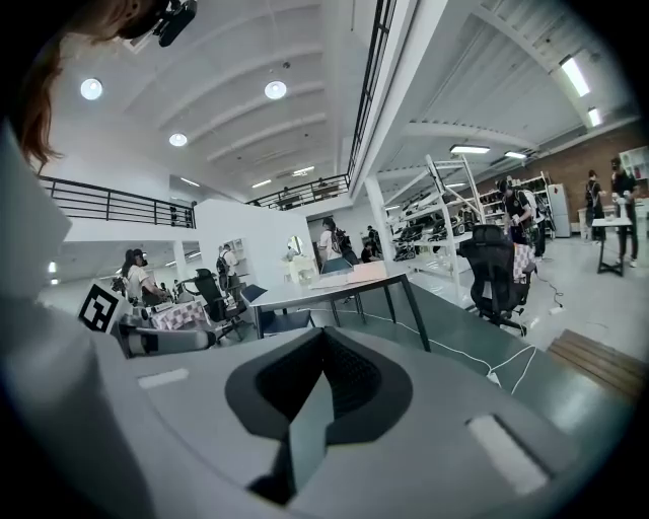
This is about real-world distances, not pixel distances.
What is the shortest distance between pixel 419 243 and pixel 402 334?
4.419ft

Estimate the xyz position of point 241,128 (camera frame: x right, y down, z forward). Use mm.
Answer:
(-3167, -4837, 4441)

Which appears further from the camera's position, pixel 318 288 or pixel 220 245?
pixel 220 245

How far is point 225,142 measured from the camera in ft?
15.836

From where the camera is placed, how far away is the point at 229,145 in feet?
16.690

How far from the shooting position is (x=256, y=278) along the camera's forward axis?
4452 mm

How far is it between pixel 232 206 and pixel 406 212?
16.345 ft

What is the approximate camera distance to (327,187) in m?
6.019

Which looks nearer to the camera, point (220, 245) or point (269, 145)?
point (220, 245)

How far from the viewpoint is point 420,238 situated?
2251mm

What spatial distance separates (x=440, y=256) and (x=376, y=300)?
1371 mm

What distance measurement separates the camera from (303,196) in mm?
6128

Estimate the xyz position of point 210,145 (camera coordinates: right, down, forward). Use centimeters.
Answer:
(-469.3, -448.9, 461.9)

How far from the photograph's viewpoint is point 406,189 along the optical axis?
79.39 inches

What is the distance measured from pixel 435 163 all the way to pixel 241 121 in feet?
20.836

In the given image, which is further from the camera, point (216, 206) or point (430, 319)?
point (216, 206)

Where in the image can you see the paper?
(358,273)

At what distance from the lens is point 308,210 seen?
18.765 feet
